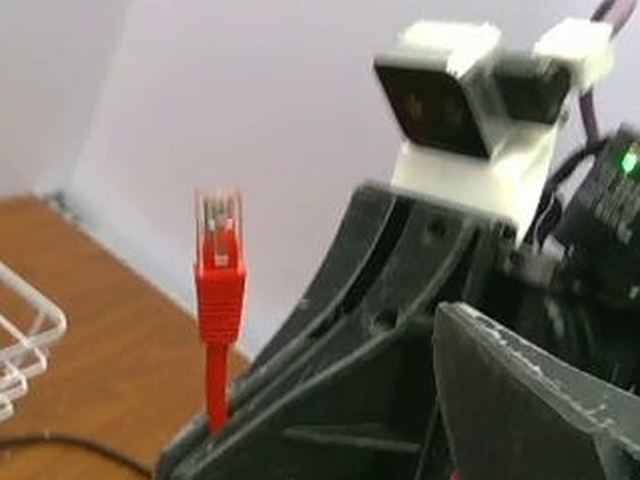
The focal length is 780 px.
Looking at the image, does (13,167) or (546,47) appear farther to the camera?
(13,167)

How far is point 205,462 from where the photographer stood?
21.9 cm

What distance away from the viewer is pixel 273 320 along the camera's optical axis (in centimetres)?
96.7

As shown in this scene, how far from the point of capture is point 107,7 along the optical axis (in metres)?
0.940

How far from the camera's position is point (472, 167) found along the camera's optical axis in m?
0.271

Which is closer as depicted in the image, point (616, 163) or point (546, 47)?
point (546, 47)

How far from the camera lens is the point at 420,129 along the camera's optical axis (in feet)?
0.920

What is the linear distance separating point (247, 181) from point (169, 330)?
0.665 feet

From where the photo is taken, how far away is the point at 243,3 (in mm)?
909

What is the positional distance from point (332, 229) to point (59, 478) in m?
0.414

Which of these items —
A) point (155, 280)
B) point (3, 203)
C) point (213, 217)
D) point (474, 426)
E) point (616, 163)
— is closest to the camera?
point (474, 426)

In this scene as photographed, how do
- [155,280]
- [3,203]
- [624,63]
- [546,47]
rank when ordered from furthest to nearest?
[155,280] → [3,203] → [624,63] → [546,47]

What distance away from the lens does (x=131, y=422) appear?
0.724 m

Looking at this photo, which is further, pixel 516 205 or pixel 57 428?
pixel 57 428

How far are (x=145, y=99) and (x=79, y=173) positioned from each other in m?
0.160

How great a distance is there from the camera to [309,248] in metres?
0.926

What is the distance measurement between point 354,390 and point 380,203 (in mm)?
66

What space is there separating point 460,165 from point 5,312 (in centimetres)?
62.9

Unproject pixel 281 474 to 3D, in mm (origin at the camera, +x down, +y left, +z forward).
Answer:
(69, 12, 236)

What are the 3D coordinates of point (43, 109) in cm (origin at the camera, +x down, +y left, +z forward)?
(-16.3, 34.7, 94.6)

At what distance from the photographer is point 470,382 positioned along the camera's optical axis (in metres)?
0.130

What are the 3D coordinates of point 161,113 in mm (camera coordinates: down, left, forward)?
(-163, 205, 989)

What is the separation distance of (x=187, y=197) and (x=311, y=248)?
0.185 meters
